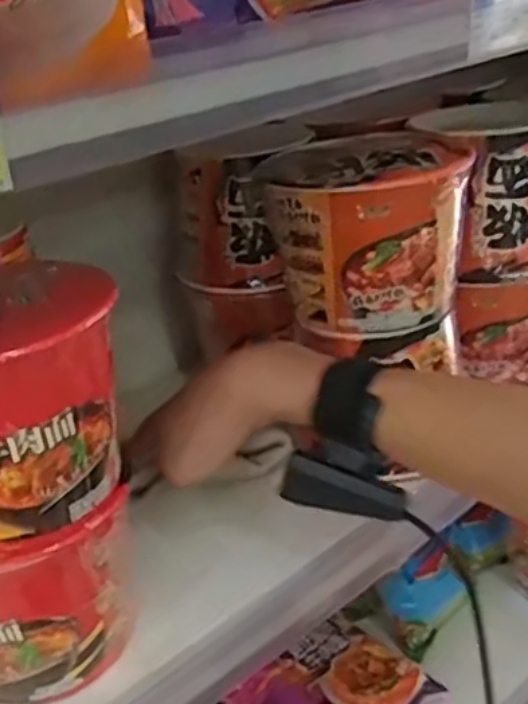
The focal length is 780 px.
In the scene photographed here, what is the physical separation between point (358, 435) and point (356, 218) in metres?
0.144

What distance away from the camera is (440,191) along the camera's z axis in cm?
49.1

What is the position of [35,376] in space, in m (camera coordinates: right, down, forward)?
(-0.107, 0.012, 0.359)

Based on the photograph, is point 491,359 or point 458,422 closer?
point 458,422

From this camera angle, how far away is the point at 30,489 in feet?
1.138

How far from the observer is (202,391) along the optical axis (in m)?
0.472

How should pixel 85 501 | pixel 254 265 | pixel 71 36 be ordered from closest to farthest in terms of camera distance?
1. pixel 71 36
2. pixel 85 501
3. pixel 254 265

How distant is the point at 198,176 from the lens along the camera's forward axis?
61.0 cm

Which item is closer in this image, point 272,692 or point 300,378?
point 300,378

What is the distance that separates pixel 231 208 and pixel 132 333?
176mm

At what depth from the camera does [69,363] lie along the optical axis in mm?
364

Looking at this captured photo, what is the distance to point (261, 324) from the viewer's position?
64.0 centimetres

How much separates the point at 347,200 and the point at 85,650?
296 millimetres

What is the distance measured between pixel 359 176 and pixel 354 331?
4.14 inches

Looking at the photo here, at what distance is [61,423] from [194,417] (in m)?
0.136

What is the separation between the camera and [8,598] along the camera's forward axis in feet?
1.308

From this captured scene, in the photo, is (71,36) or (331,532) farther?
(331,532)

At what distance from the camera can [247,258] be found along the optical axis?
62.2 cm

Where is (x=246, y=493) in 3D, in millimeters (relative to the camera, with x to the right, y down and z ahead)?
(-13, 98, 546)

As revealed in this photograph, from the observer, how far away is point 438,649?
789 mm

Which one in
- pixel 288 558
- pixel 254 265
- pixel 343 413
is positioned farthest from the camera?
pixel 254 265

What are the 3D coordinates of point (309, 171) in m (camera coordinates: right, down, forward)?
(0.030, -0.120, 0.516)

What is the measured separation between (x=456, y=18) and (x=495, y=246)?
204mm
